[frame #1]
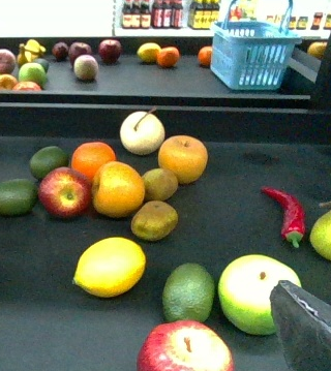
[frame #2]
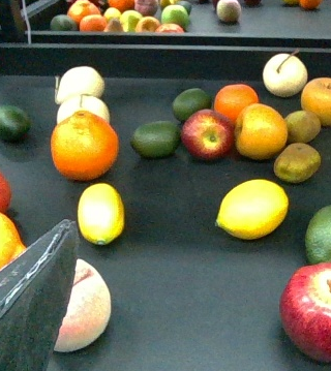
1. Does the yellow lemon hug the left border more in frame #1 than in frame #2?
Yes.
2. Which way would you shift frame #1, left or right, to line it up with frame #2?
Right.
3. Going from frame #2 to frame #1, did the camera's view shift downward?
No.
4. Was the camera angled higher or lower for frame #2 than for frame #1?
Lower.
